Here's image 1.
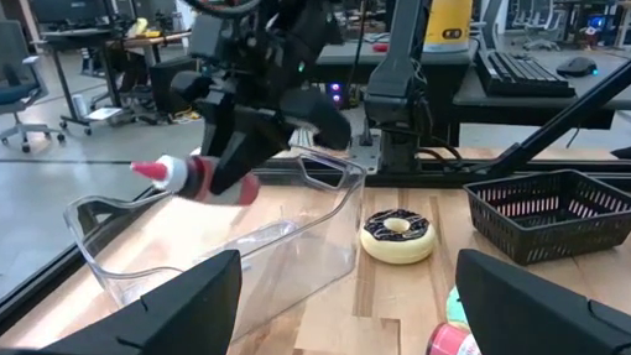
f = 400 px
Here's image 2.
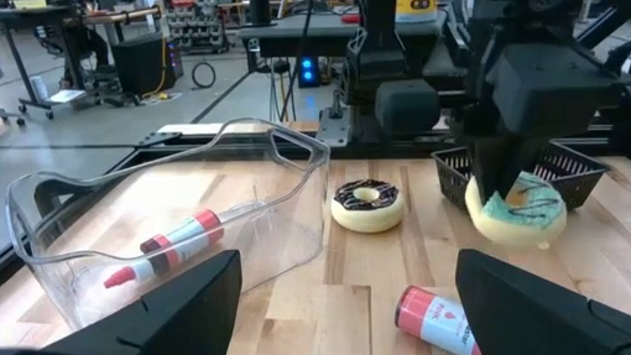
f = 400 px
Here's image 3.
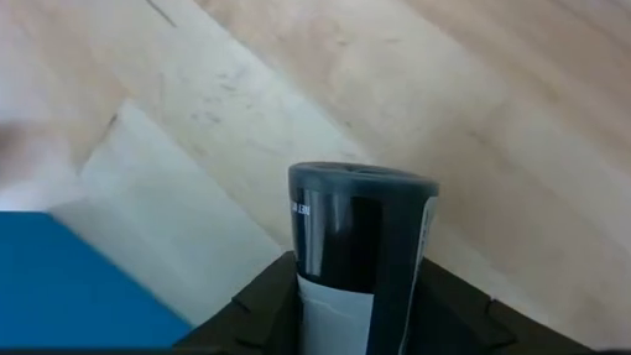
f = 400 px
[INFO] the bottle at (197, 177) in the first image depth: 32.9 cm
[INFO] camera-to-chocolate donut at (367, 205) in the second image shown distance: 42.8 cm
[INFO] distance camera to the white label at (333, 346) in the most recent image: 8.2 cm
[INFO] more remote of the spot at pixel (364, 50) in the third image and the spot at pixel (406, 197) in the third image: the spot at pixel (364, 50) in the third image
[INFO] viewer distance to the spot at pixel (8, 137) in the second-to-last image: 355.4 cm
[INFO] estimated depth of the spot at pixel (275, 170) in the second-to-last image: 58.8 cm
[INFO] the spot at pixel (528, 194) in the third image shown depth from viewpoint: 12.4 cm
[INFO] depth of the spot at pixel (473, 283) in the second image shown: 9.7 cm
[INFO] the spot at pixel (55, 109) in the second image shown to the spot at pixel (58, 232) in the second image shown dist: 455.7 cm
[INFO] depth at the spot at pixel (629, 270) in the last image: 11.7 cm
